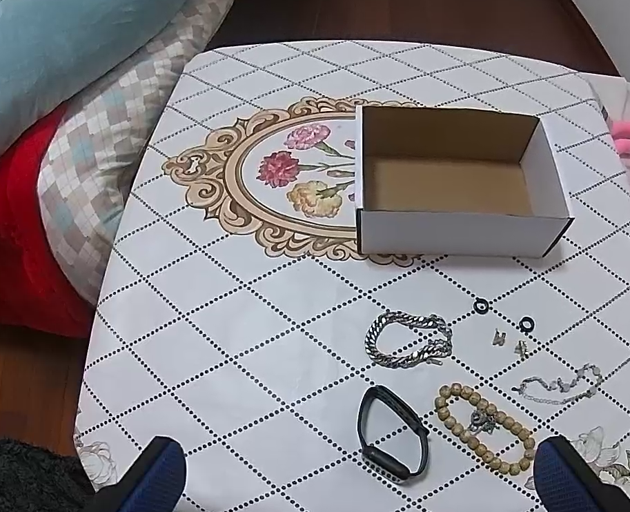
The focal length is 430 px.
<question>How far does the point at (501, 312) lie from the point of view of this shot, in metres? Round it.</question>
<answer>0.33</answer>
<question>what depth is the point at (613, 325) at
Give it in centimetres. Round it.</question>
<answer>32</answer>
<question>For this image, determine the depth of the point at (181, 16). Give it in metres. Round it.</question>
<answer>0.61</answer>
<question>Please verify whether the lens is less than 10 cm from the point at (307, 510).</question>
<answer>No.</answer>
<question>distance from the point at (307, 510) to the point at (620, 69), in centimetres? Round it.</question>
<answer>141</answer>
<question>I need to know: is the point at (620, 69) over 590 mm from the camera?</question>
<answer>Yes.</answer>
